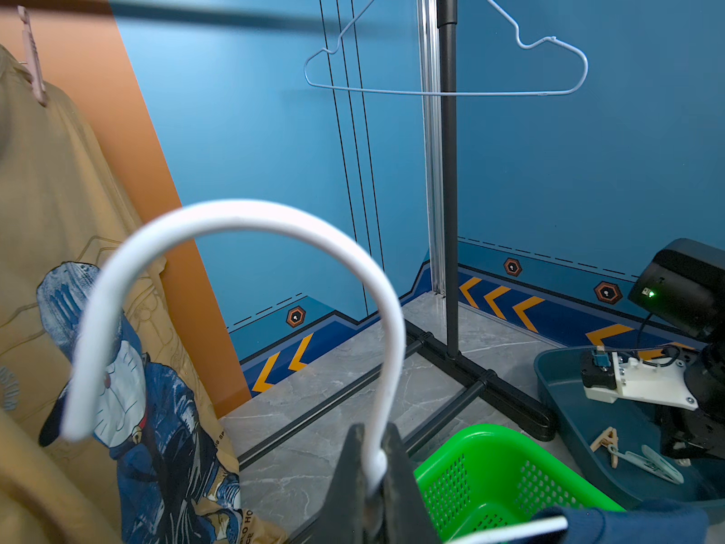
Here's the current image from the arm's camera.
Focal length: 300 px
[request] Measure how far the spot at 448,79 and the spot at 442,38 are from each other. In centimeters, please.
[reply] 4.6 centimeters
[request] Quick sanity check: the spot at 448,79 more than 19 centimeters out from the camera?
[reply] yep
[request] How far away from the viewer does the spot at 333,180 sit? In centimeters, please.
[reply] 65.6 centimeters
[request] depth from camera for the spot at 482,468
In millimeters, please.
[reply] 393 millimeters
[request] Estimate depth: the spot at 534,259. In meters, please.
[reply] 0.690 meters
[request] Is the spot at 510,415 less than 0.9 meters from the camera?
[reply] yep
